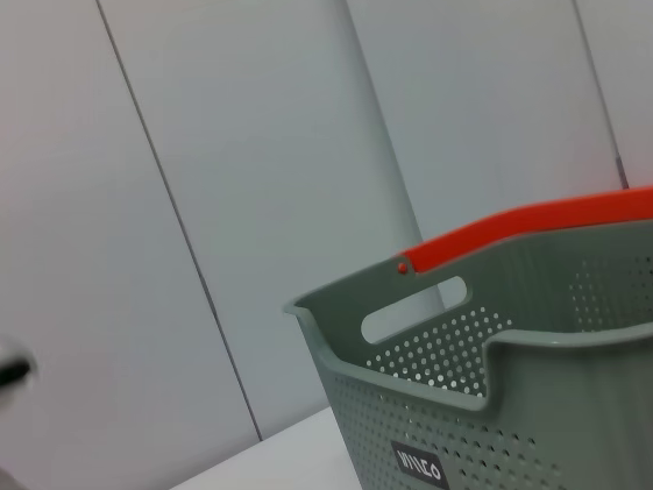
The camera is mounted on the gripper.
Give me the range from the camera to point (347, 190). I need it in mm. Depth: 930 mm.
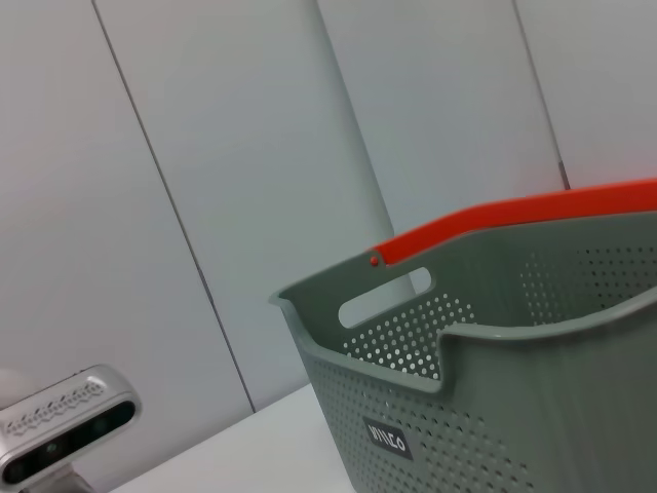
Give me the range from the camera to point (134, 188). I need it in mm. Depth: 819 mm.
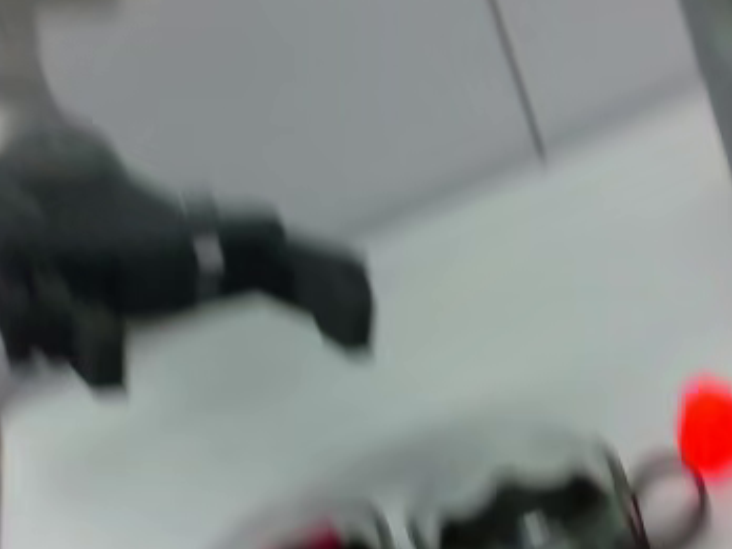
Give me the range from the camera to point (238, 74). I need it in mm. Depth: 800 mm.
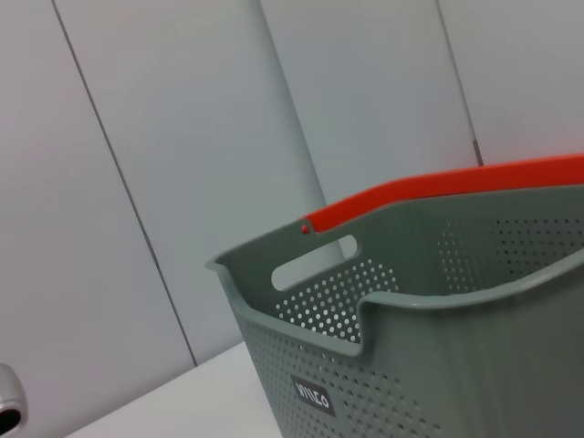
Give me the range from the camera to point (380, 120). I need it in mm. Depth: 688 mm.
